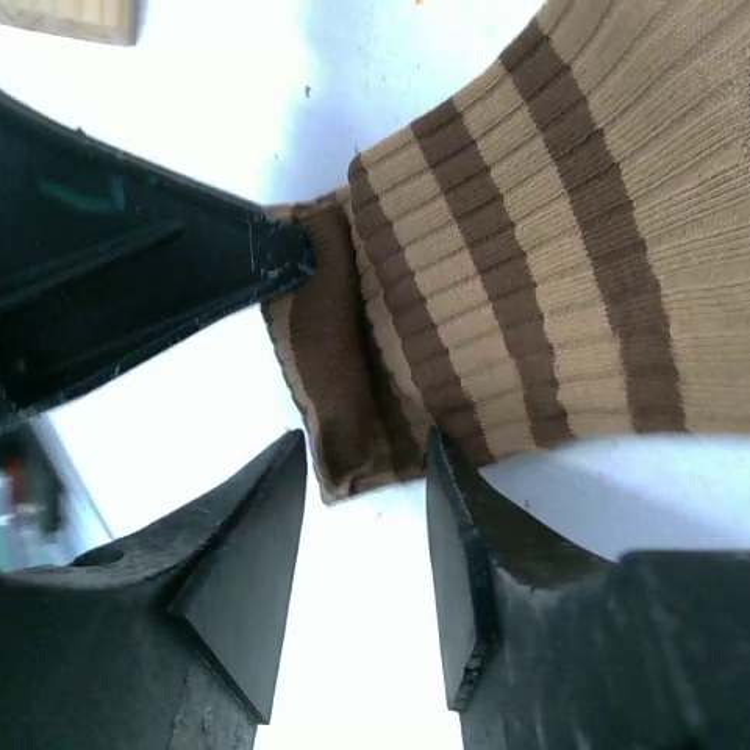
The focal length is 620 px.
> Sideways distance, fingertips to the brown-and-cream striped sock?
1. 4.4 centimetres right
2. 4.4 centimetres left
1.
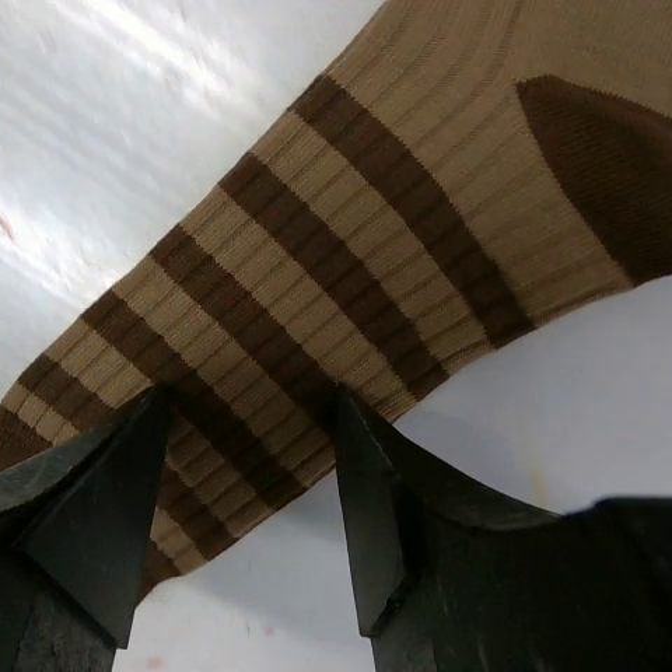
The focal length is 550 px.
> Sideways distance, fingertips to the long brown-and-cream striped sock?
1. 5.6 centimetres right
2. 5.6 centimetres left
1.
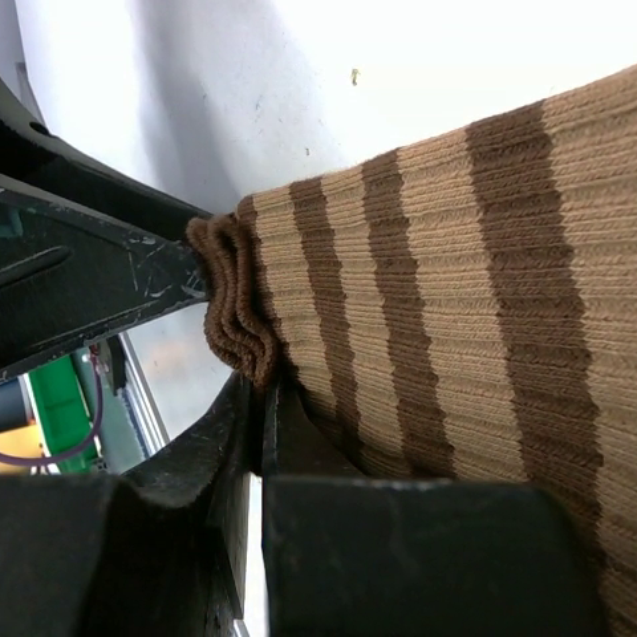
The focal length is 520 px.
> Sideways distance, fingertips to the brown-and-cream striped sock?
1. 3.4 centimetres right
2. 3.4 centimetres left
1.
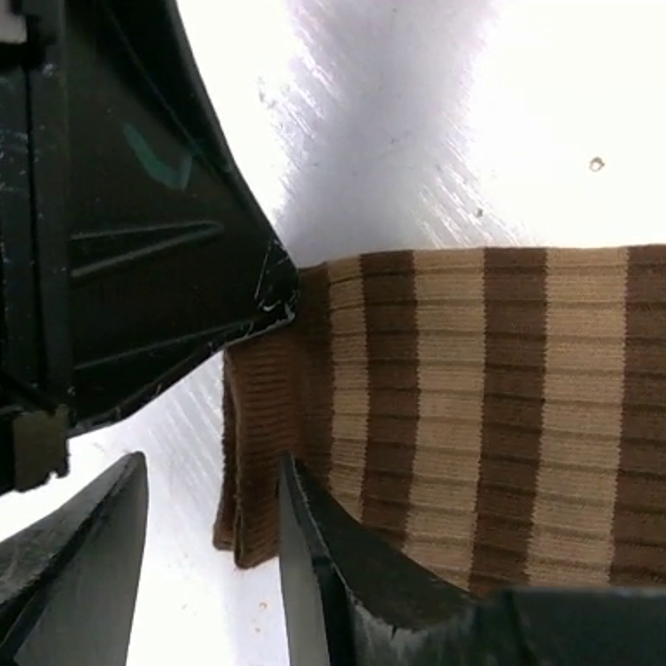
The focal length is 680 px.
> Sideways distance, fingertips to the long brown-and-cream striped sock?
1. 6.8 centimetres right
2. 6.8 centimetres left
1.
